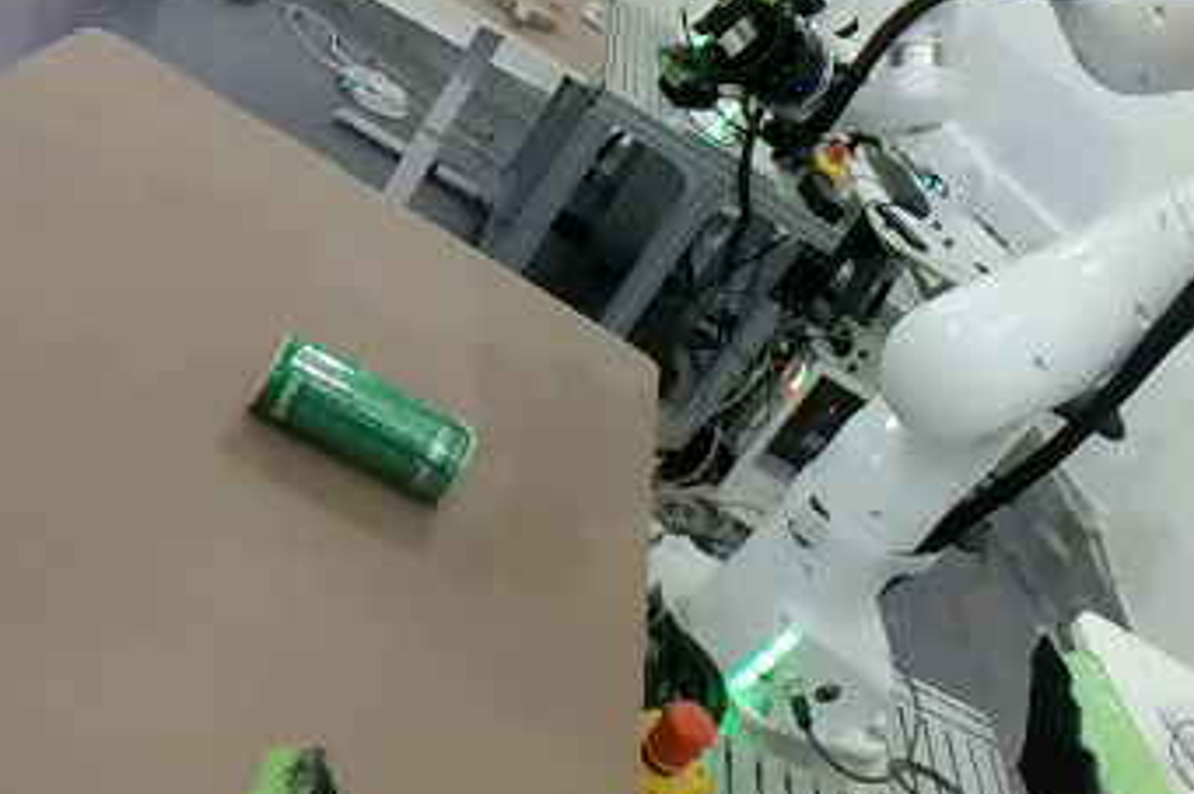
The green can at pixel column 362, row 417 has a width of fifty-five millimetres.
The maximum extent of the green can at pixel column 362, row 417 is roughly one hundred twenty-eight millimetres.
